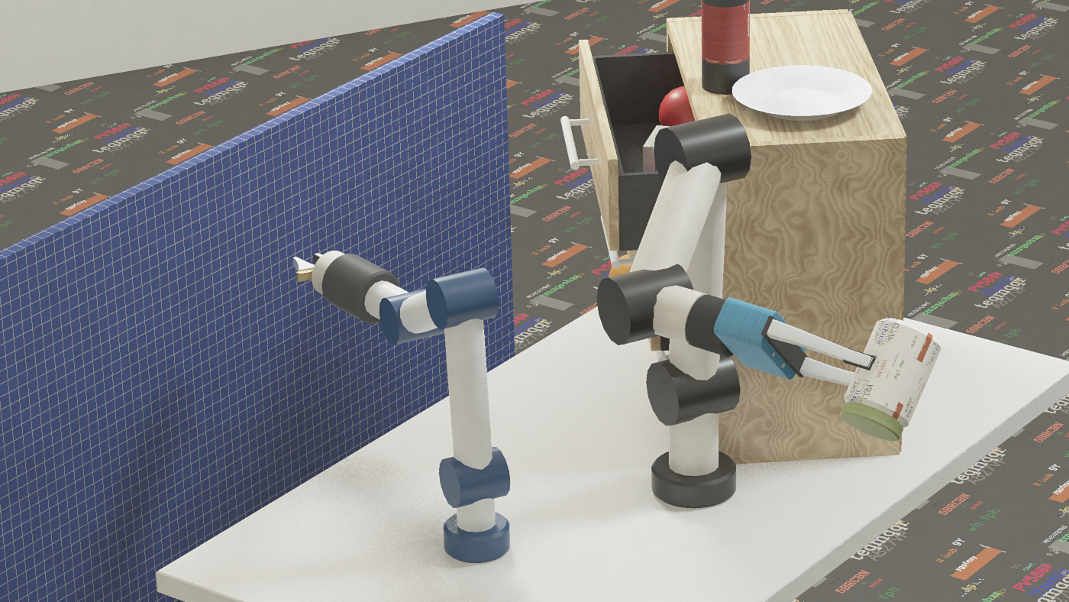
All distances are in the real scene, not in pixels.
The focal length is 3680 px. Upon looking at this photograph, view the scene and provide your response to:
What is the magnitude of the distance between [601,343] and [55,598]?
80.3 cm

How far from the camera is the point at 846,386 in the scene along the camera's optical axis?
179.65 inches

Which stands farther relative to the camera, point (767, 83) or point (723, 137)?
point (767, 83)

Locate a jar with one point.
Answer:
[890, 379]

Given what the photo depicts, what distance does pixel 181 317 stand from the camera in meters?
4.795

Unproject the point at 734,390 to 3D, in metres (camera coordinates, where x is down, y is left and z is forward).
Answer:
(0.108, -0.242, 4.458)

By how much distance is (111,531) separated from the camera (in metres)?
4.777

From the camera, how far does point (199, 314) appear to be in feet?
15.827

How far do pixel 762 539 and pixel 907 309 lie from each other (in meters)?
2.587

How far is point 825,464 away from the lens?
4.588 meters

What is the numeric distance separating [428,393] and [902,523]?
119.0 cm

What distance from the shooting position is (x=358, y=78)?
501.6 cm

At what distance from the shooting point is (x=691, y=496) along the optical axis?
14.700 ft

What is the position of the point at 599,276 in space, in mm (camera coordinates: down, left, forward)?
(-48, -126, 7129)

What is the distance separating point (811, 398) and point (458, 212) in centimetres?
85.7

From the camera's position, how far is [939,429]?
15.317ft

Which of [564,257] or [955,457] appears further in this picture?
[564,257]

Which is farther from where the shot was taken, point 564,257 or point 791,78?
point 564,257
